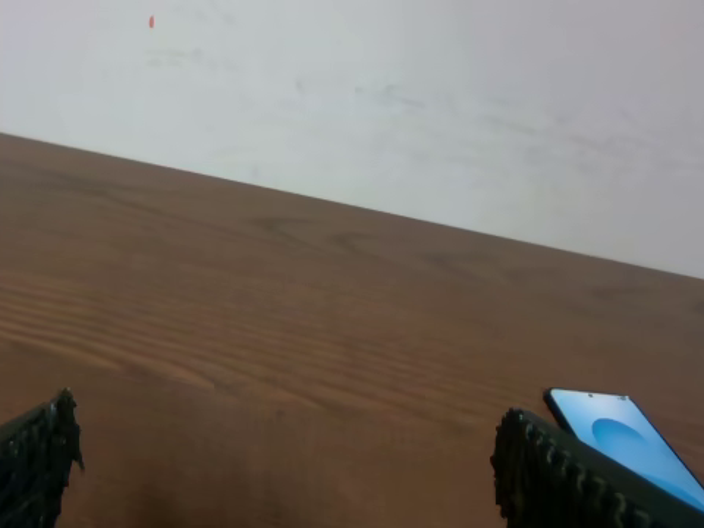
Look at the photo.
**Question:** Identify whether the phone is left or right of the gripper in the image.
(A) right (B) left
**Answer:** (A)

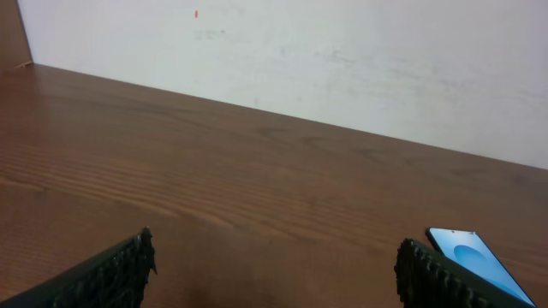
**Question:** Identify whether the phone is left or right of the gripper in the image.
(A) right (B) left
**Answer:** (A)

